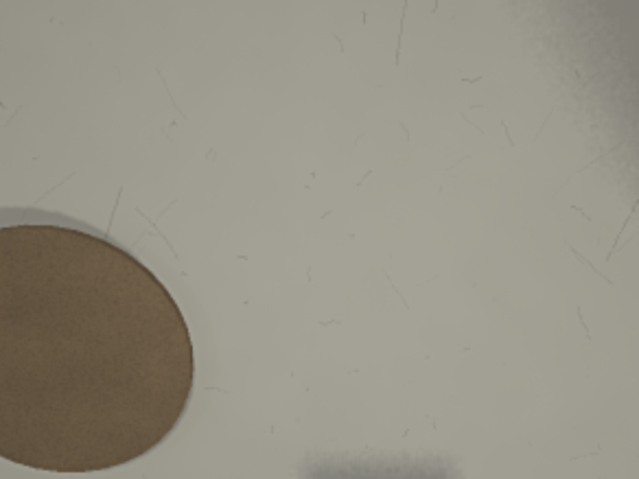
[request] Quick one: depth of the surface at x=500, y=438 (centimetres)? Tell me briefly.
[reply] Close to 24.5cm.
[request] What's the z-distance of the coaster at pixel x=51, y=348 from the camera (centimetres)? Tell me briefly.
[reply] That's 23.3cm.
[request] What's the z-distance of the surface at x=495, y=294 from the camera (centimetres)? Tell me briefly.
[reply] Roughly 22.7cm from the viewpoint.
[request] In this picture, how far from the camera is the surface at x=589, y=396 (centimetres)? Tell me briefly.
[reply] Maybe 23.8cm.
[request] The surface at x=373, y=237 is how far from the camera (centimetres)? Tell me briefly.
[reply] Close to 22.3cm.
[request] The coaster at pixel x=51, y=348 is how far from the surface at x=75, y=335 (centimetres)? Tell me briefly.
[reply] Looks like 1.1cm.
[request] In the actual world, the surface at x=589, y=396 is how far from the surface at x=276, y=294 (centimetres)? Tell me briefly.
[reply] Roughly 12.8cm.
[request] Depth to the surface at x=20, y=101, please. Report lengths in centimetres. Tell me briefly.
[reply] About 21.3cm.
